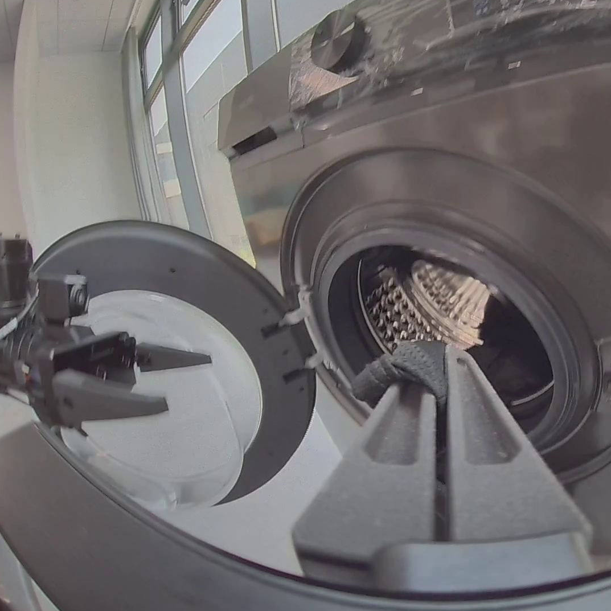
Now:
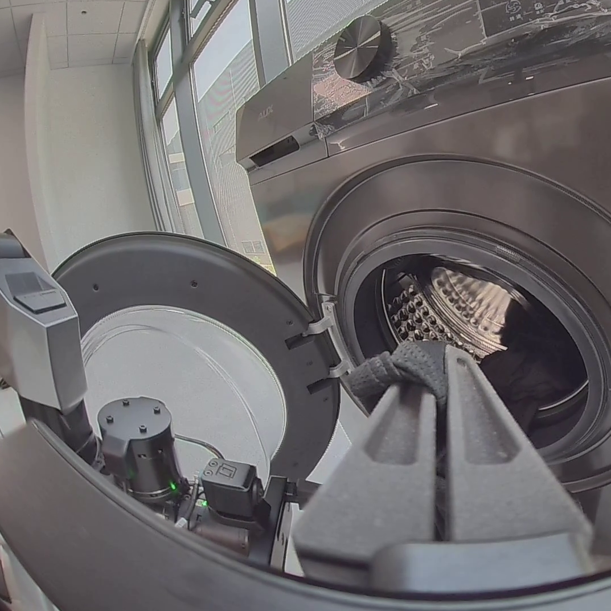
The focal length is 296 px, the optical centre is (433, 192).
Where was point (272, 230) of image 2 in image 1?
[256, 223]
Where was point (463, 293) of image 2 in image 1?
[443, 288]
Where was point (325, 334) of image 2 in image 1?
[301, 324]
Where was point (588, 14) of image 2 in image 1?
[552, 8]
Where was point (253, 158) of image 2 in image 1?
[235, 147]
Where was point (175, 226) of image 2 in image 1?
[161, 217]
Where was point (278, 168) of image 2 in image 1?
[257, 157]
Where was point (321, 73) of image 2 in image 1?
[299, 63]
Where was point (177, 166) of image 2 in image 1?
[165, 157]
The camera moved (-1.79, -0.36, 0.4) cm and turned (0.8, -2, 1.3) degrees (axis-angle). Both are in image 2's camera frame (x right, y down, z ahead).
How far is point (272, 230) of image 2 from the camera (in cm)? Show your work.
In image 1: (256, 223)
Lens distortion: too large to triangulate
Depth ≈ 39.8 cm
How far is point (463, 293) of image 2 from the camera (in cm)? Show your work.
In image 1: (443, 288)
Lens distortion: small
With the camera's turn undone = (443, 288) rotated by (-0.8, 2, -1.3) degrees = (456, 292)
Parallax in x = 456 − 463 = -7 px, too small to triangulate
Depth ≈ 62.1 cm
